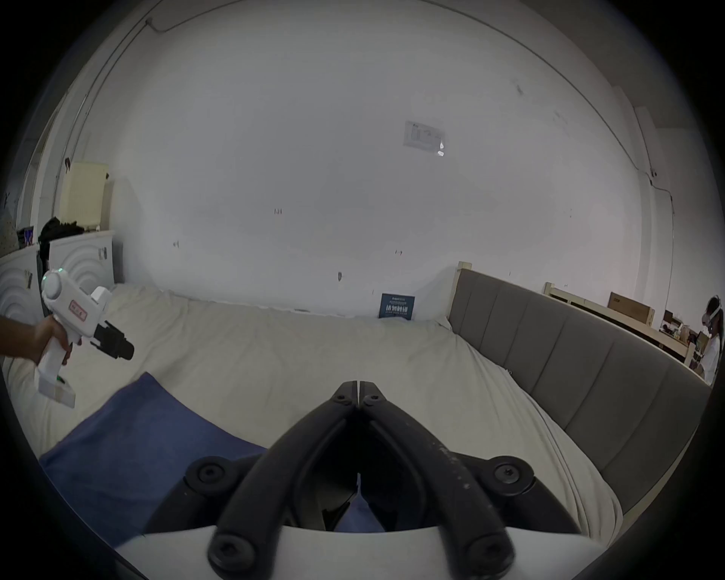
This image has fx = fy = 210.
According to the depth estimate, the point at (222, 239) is 930 mm from the camera.
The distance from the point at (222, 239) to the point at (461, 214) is 1255 mm.
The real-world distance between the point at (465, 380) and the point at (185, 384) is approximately 742 mm.
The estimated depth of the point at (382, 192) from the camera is 962 mm.
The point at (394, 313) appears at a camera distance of 1113 mm.
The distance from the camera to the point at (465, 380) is 545 mm.
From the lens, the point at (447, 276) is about 1097 mm away.
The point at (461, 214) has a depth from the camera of 1023 mm.
